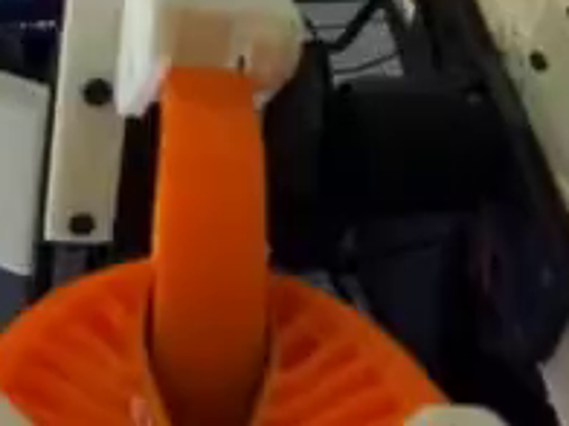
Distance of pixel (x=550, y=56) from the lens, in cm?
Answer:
approx. 43.2 cm
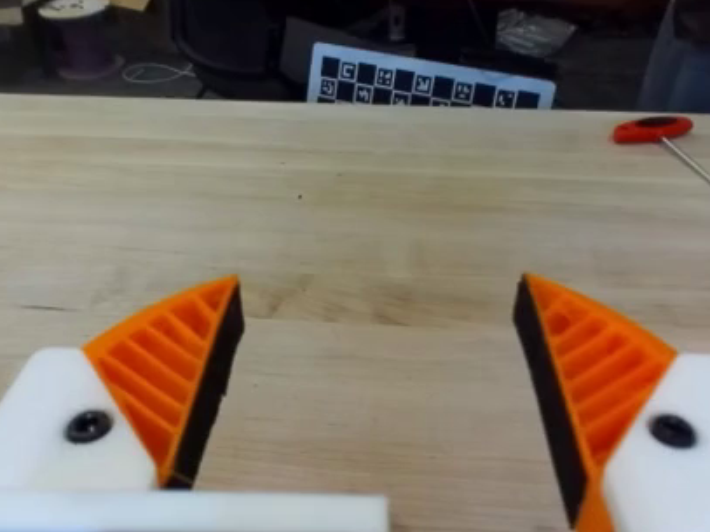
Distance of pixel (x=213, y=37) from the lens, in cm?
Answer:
approx. 180.6 cm
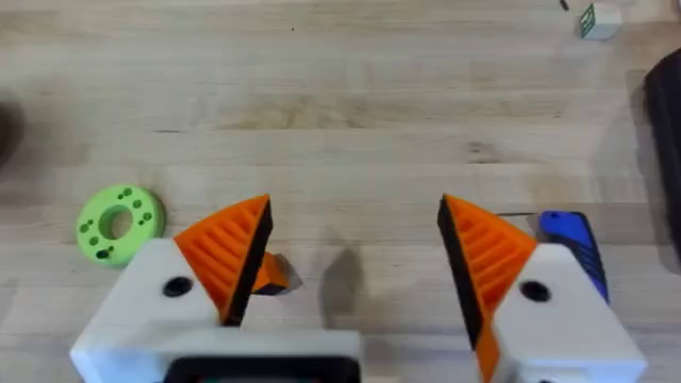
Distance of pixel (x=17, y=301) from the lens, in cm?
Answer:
approx. 41.9 cm
